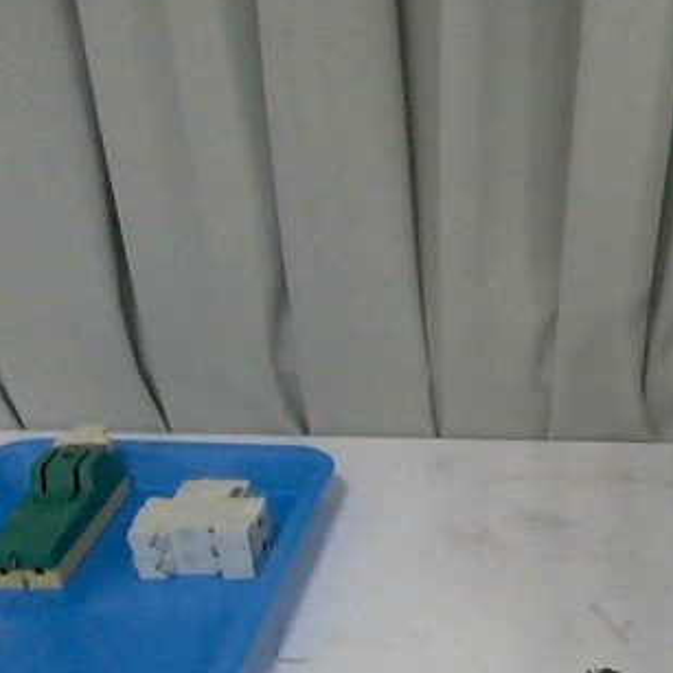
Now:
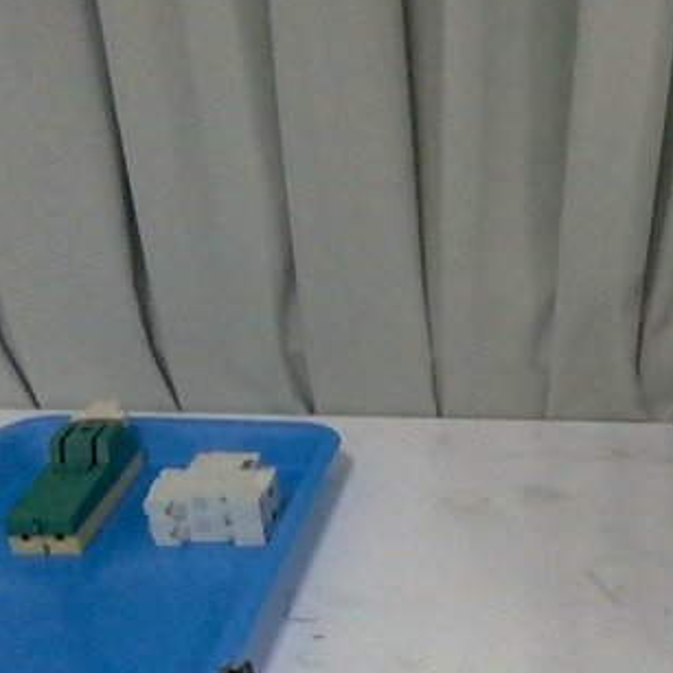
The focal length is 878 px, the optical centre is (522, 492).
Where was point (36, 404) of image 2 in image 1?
[20, 425]
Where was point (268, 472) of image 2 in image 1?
[258, 500]
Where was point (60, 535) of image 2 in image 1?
[39, 569]
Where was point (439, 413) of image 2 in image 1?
[438, 433]
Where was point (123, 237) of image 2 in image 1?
[108, 254]
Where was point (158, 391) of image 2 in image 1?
[147, 411]
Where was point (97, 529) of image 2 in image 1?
[79, 562]
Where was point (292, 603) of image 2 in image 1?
[282, 642]
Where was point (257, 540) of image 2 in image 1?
[246, 573]
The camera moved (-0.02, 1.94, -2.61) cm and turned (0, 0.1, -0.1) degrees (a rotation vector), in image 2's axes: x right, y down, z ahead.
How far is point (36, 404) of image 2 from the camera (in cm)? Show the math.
In image 1: (20, 425)
Lens distortion: small
Corrected for the turn = (20, 425) rotated by (0, -0.1, 0.1) degrees = (18, 424)
Shift in y = 424 - 404 = 20 px
Pixels from centre = 424 - 492 = -68 px
Depth = (focal length * move down - pixels from centre * move ahead) / shift = (878 * 1.94 - (-68) * (-2.61)) / 20 = (1703.32 - 177.48) / 20 = 1525.84 / 20 = 76.3 cm
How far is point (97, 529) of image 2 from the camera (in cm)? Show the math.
In image 1: (79, 562)
Lens distortion: small
Corrected for the turn = (79, 562) rotated by (0, -0.1, 0.1) degrees = (77, 561)
Shift in y = 561 - 529 = 32 px
Pixels from centre = 561 - 492 = 69 px
Depth = (focal length * move down - pixels from centre * move ahead) / shift = (878 * 1.94 - 69 * (-2.61)) / 32 = (1703.32 - (-180.09)) / 32 = 1883.41 / 32 = 58.9 cm
